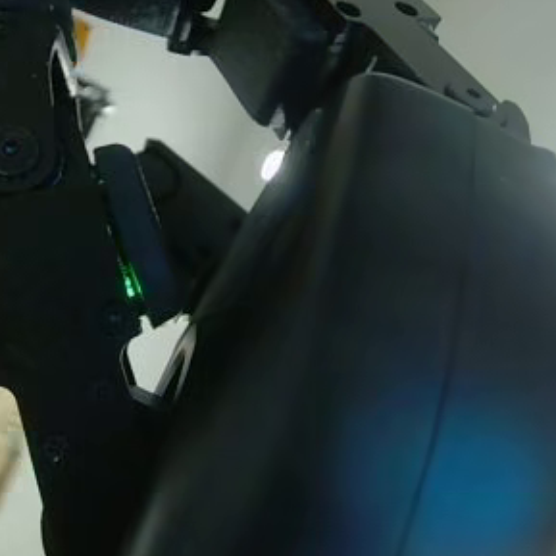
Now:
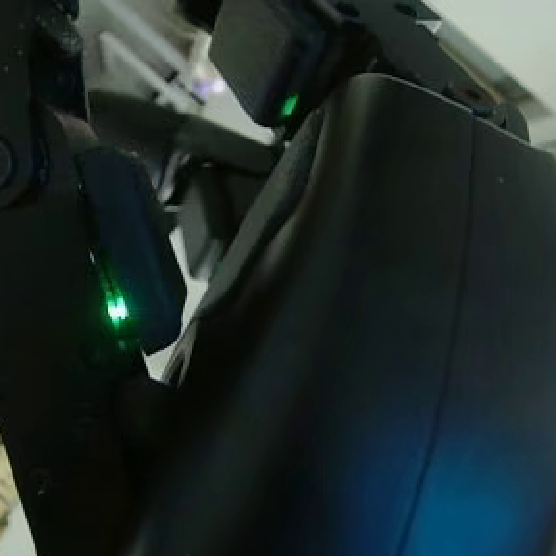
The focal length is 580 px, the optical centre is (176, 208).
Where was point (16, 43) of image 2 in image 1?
on the gripper
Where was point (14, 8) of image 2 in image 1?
on the gripper
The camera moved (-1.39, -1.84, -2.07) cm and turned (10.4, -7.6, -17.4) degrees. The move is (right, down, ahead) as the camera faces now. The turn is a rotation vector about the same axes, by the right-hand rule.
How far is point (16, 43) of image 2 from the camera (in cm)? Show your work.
Match in image 1: it moves with the camera, so can't triangulate
Depth by eye ≈ 7.6 cm
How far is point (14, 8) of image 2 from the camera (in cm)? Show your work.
Match in image 1: it moves with the camera, so can't triangulate
Depth by eye ≈ 7.7 cm
